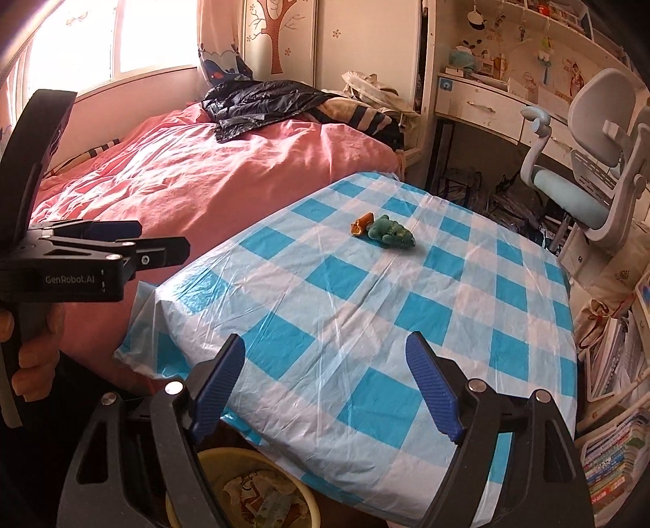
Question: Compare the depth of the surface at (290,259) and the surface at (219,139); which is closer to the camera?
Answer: The closer one is the surface at (290,259).

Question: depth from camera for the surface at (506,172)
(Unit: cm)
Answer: I'd estimate 113.6 cm.

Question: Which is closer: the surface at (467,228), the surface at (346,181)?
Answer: The surface at (467,228), by the look of it.

